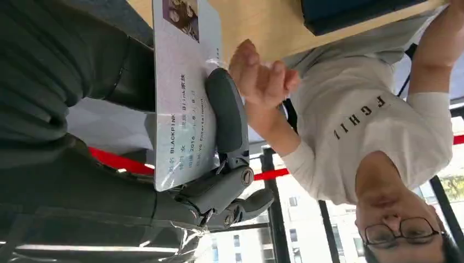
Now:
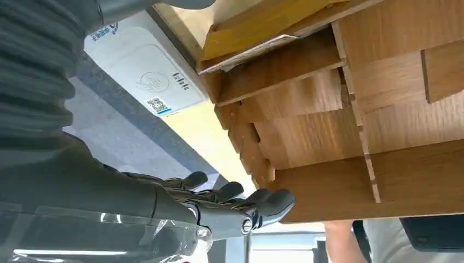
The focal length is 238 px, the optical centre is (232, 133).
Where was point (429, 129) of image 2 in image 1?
out of view
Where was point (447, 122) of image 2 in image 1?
out of view
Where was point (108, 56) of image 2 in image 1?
out of view
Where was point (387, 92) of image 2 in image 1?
out of view
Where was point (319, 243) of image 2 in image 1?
[264, 150]
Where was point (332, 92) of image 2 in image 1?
out of view
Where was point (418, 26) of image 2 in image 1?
out of view
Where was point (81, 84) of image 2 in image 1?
out of view
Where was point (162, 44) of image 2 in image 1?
out of view
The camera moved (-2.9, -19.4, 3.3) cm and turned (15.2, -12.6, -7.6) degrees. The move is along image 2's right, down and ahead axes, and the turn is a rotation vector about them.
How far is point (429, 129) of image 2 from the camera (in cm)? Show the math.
Same point in image 1: out of view, so can't triangulate
Depth by eye ≈ 20.9 cm
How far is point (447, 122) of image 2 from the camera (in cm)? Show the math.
Same point in image 1: out of view, so can't triangulate
Depth by eye ≈ 20.1 cm
